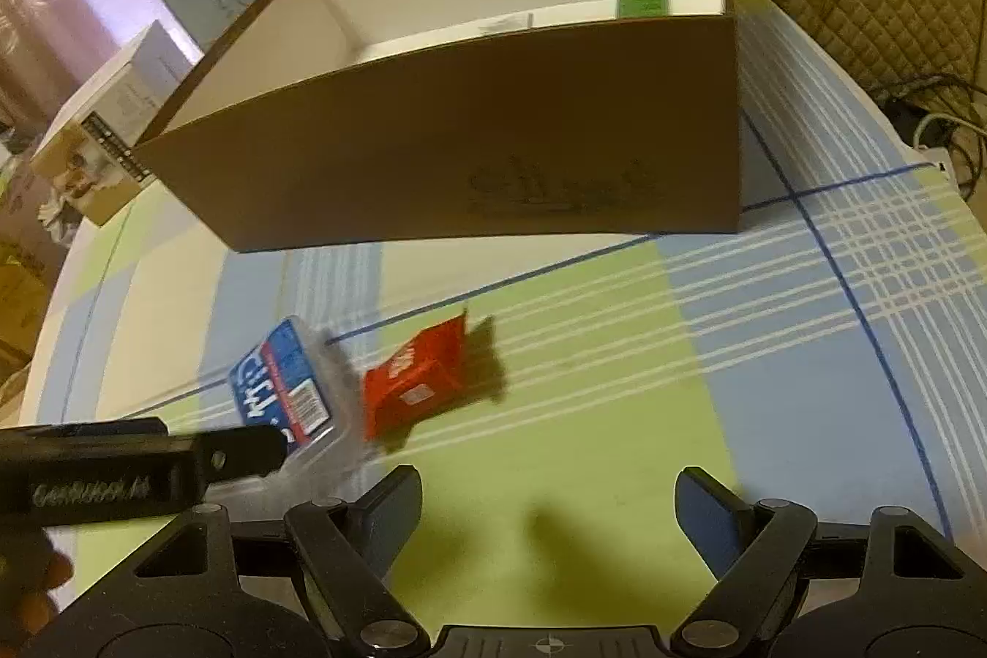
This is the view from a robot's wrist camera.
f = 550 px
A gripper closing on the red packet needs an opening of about 31 mm.
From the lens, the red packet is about 226 mm away.
